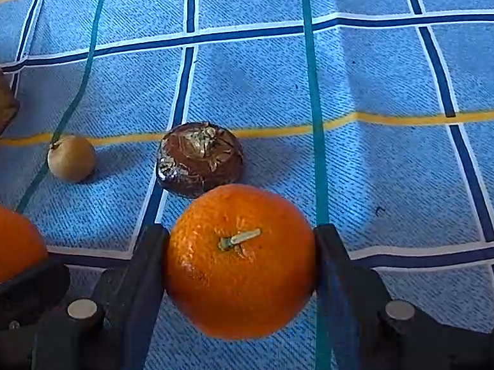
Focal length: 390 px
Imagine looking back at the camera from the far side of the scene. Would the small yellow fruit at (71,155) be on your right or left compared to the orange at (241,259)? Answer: right
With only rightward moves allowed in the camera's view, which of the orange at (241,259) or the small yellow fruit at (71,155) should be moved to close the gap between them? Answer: the small yellow fruit
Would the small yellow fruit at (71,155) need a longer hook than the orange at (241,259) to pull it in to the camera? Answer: yes
